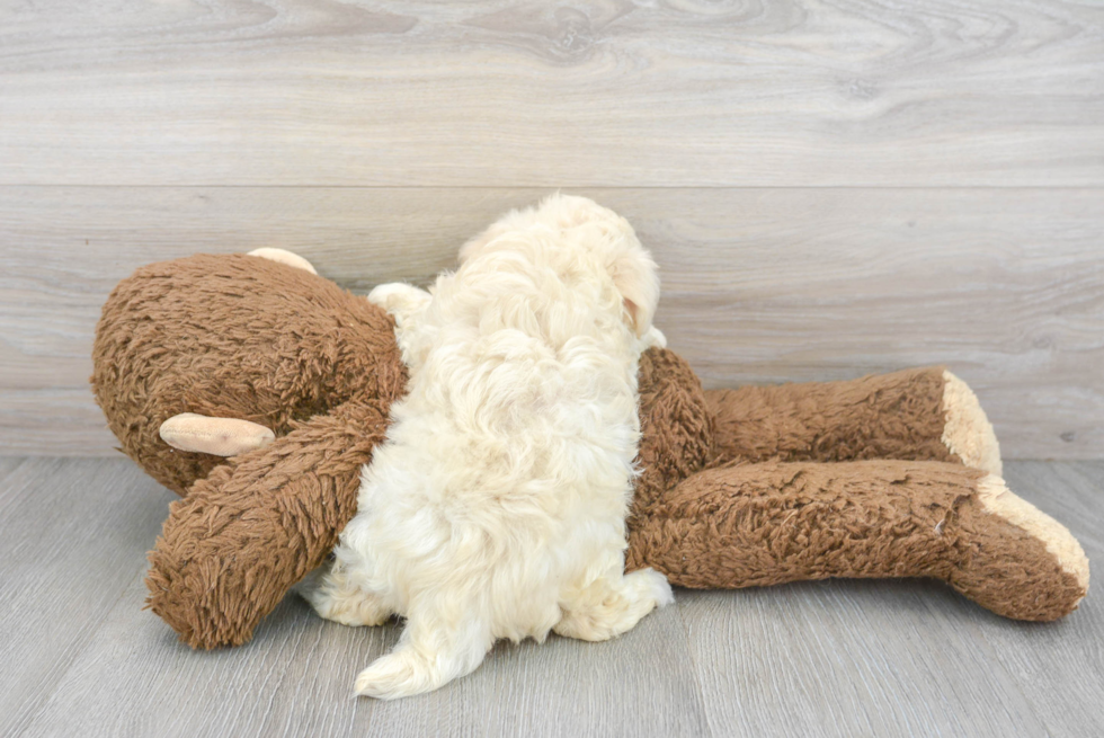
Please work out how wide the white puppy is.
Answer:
5 in
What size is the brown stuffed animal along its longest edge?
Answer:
20 in
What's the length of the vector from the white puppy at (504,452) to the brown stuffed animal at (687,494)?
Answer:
5 in
